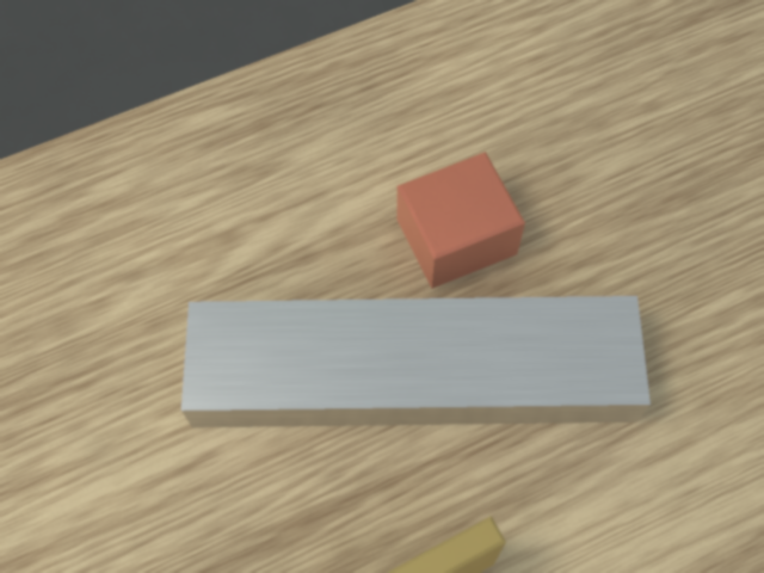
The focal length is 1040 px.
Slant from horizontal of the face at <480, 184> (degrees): 0
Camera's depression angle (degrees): 66
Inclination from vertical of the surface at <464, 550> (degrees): 90
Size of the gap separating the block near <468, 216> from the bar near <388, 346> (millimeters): 10
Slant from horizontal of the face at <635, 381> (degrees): 0
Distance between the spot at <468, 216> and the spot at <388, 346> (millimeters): 45
